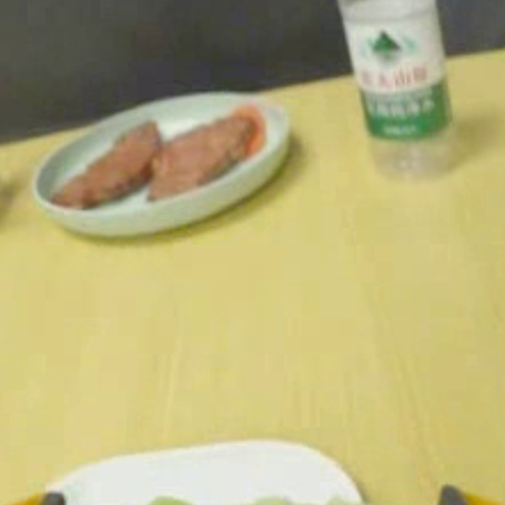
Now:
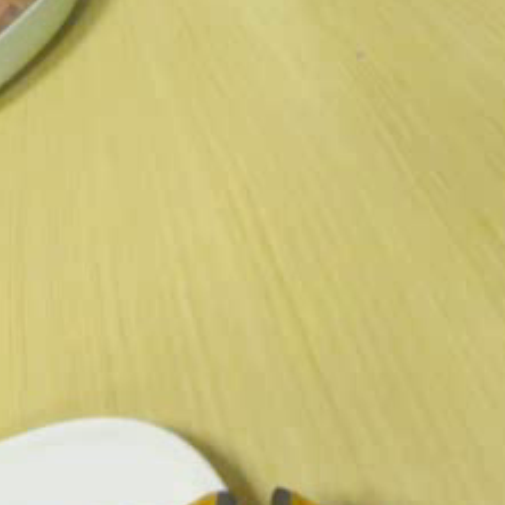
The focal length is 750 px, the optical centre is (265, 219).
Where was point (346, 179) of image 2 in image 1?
[461, 339]
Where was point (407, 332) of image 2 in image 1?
[479, 435]
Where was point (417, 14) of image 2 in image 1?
out of view
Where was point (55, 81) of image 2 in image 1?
[259, 221]
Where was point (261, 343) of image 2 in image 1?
[386, 427]
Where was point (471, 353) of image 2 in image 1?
out of view
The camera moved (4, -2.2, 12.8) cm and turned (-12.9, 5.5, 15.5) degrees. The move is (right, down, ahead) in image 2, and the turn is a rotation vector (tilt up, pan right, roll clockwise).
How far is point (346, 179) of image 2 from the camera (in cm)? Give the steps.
In image 1: (461, 339)
Lens distortion: too large to triangulate
Depth ≈ 24.7 cm
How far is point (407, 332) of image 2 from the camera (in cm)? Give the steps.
In image 1: (479, 435)
Lens distortion: too large to triangulate
Depth ≈ 19.6 cm
